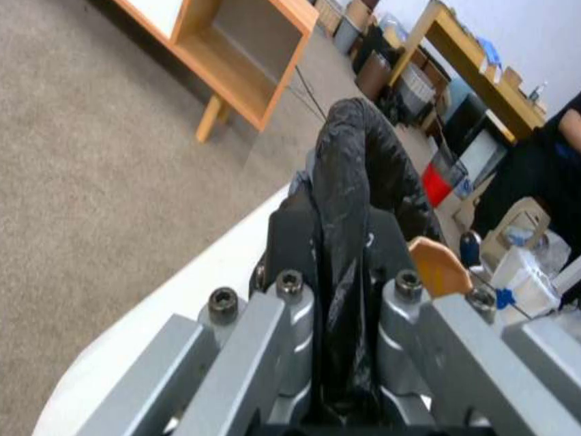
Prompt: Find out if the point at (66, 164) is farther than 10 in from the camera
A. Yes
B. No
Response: A.

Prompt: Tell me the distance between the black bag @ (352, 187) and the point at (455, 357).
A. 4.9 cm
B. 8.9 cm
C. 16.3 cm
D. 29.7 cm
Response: A.

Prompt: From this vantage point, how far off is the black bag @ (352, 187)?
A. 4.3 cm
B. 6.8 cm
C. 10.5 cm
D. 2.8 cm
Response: C.

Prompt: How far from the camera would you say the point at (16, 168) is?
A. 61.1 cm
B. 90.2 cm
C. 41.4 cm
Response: A.

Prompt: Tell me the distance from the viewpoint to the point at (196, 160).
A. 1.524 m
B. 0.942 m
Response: B.

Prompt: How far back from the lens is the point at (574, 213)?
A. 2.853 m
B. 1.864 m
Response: B.

